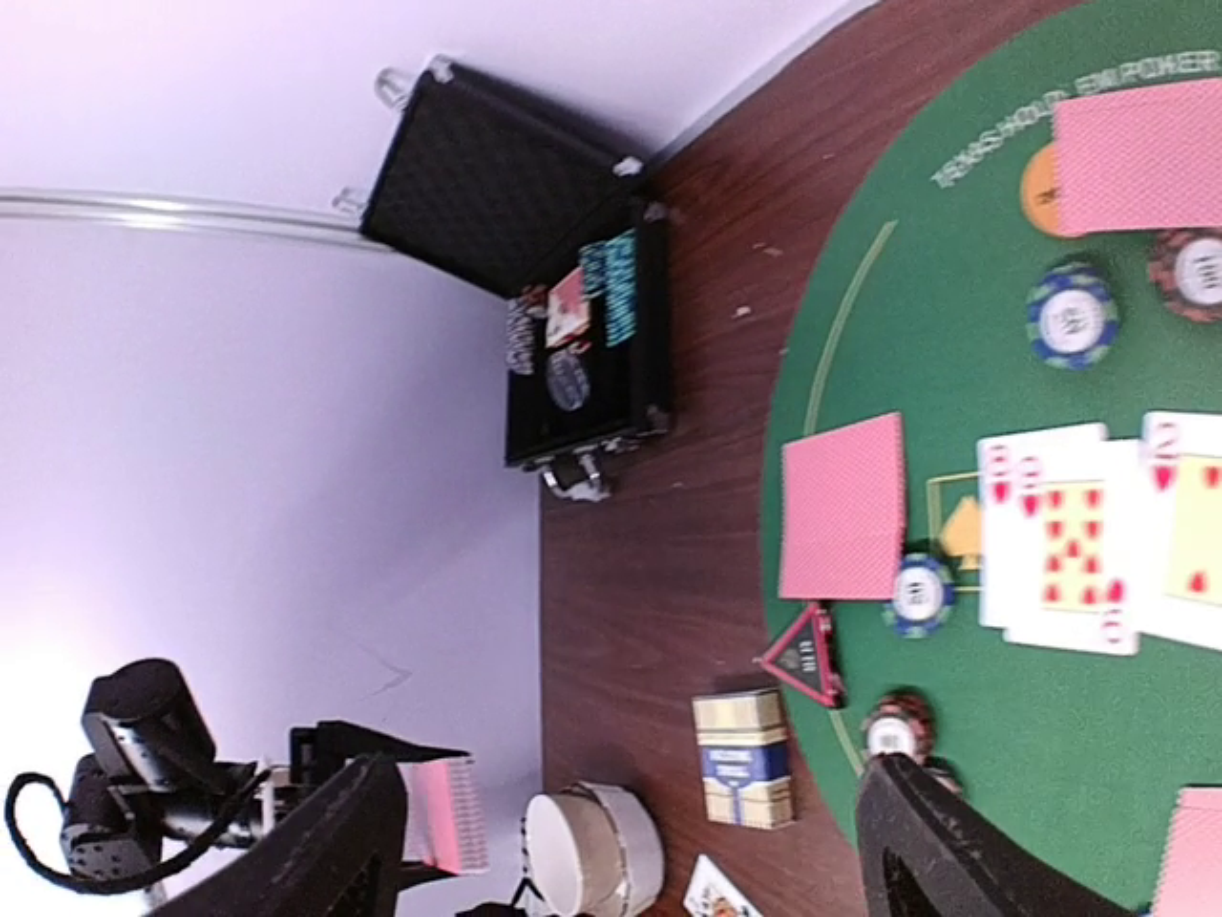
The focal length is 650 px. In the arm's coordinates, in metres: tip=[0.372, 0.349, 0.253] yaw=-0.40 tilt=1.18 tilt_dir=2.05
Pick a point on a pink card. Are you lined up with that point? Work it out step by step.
Pink card: pixel (842, 535)
Going straight down, the gripper lands at: (1135, 638)
Offset right in the picture ≈ -0.157 m
Offset up in the picture ≈ 0.061 m
Picture right, in the arm's axes = (cos(yaw), sin(yaw)) = (cos(-0.40), sin(-0.40)) = (0.921, -0.389)
Picture up, in the arm's axes = (-sin(yaw), cos(yaw)) = (0.389, 0.921)
Move = offset right × picture right + offset up × picture up = -0.157 × (0.921, -0.389) + 0.061 × (0.389, 0.921) = (-0.121, 0.117) m
Target = tip + move = (0.372, 0.349) + (-0.121, 0.117) = (0.251, 0.466) m
Length of the move = √((-0.121)² + 0.117²) = 0.168 m
Lined up (within 0.02 m)? 0.168 ≥ 0.02, so no
